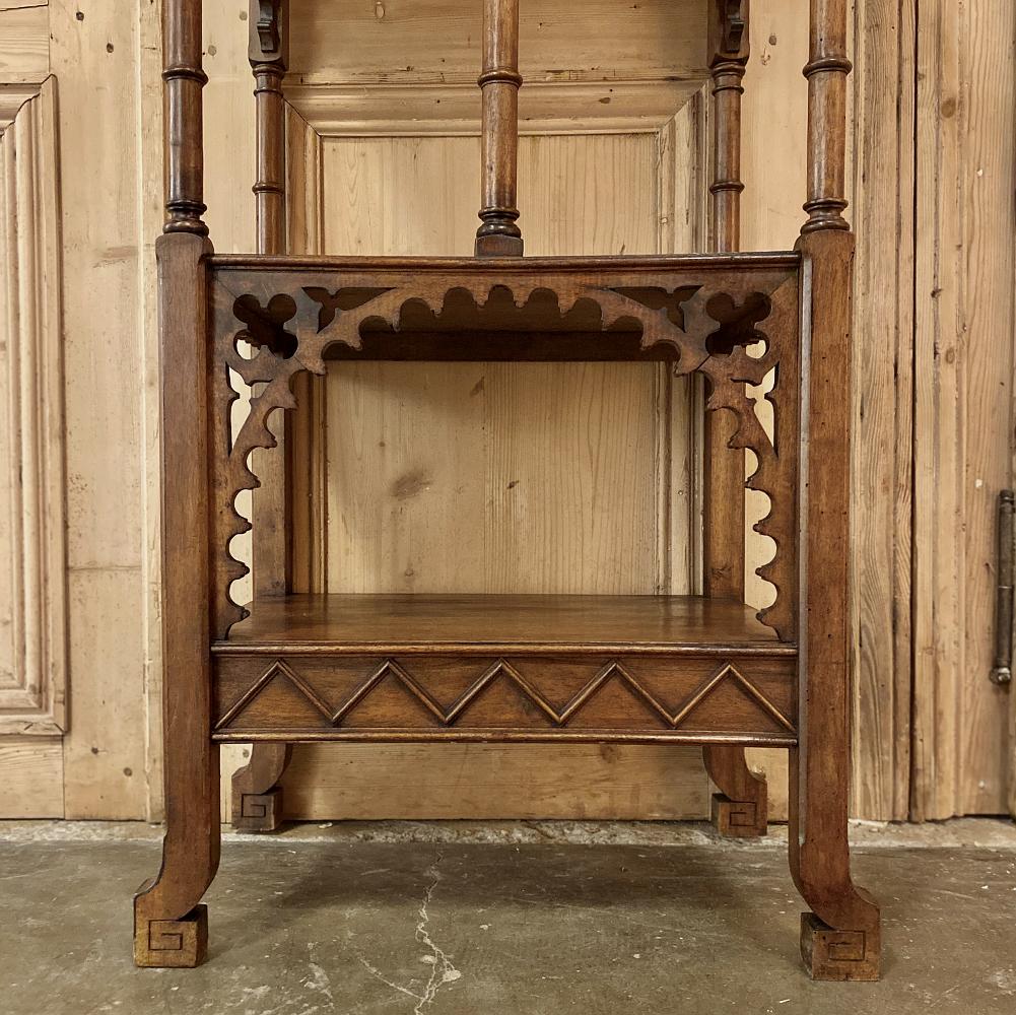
From end to end, how long is the chevron carved trim at (487, 683) in cm?
Answer:
42.4
what length is the lower shelf at (504, 669)
[cm]
Answer:
45.0
Length of the carved block foot at (839, 951) in cm?
Answer:
6.4
What distance separates the carved block foot at (839, 951) from the camera in cm?
Answer:
101.2
